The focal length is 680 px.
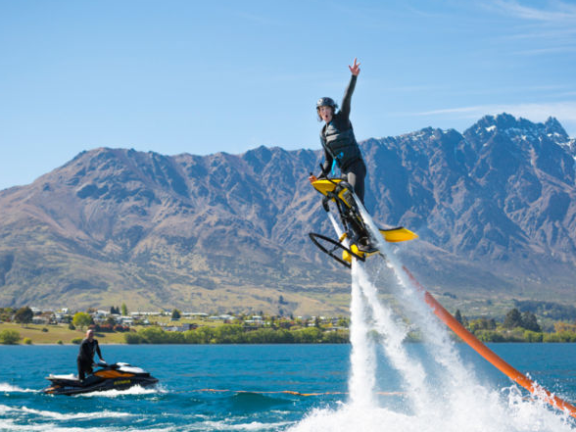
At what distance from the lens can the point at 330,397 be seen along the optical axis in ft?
198

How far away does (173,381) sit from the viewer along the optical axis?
77306mm

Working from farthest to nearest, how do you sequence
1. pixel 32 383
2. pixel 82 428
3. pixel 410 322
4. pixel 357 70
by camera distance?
pixel 32 383 > pixel 82 428 > pixel 410 322 > pixel 357 70

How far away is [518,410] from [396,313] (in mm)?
9915

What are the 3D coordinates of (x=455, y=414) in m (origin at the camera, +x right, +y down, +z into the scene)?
(6.46, 7.68, 26.03)

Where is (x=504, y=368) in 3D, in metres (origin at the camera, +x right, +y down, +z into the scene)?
(6.84, 4.82, 21.19)

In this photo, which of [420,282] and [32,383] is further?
[32,383]

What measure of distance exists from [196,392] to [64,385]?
14783 millimetres

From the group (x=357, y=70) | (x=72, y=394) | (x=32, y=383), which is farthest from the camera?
(x=32, y=383)

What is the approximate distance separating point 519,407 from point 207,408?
27268mm

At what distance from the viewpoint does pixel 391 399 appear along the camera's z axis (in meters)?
50.2

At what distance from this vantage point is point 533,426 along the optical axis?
29703 mm

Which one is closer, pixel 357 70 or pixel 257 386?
pixel 357 70

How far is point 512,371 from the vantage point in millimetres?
21185

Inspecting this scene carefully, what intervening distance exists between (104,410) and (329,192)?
3330 cm

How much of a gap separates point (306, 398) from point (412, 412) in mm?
20642

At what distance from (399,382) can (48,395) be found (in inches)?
1343

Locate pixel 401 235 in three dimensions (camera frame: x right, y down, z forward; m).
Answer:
(3.50, 0.60, 20.84)

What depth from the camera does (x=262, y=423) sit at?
139 ft

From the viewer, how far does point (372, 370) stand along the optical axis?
25.0m

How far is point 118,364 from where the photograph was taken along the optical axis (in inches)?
2113

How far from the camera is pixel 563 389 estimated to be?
76821 mm

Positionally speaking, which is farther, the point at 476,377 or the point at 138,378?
the point at 138,378
